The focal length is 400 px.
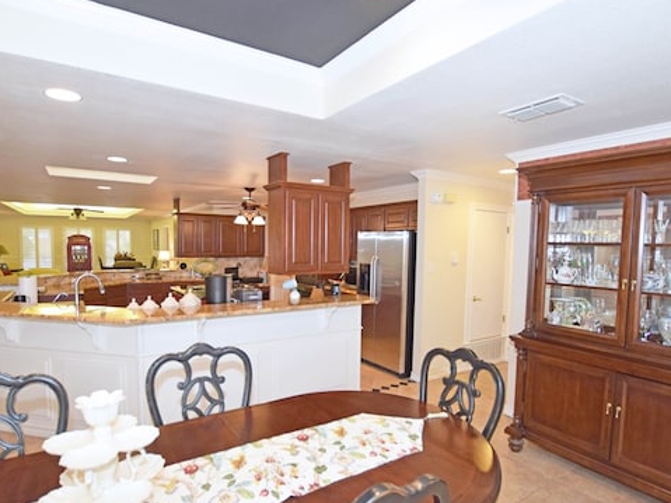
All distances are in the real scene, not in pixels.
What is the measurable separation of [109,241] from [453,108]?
42.9 feet

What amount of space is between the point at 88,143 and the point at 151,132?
81cm

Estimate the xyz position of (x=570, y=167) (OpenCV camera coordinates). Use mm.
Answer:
(1624, -574, 2763)

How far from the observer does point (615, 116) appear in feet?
8.19

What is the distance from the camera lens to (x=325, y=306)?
11.1 ft

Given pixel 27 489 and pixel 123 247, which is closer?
pixel 27 489

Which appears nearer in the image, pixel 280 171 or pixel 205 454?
pixel 205 454

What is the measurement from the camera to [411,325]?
15.4ft

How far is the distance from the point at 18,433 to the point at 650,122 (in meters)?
3.78

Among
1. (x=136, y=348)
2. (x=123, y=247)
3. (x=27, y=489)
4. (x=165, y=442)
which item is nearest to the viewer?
(x=27, y=489)

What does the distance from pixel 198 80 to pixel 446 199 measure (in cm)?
307

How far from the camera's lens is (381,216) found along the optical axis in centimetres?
545

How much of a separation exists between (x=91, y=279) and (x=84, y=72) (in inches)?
214

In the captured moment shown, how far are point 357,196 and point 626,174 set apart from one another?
3.80 metres

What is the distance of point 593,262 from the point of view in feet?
9.53

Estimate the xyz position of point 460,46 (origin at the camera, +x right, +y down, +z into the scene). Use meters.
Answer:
(0.51, -0.84, 1.67)

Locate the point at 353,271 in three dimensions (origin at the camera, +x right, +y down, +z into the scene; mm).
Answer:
(259, 285, 5588)

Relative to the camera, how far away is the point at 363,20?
6.32 feet

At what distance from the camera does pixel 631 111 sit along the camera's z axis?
240 cm

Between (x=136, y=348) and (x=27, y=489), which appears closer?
(x=27, y=489)

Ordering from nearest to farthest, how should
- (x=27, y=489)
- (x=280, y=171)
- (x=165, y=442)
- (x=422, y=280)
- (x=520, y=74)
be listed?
1. (x=27, y=489)
2. (x=165, y=442)
3. (x=520, y=74)
4. (x=280, y=171)
5. (x=422, y=280)

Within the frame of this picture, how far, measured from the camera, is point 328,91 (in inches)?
97.4

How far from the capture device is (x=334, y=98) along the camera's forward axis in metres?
2.43
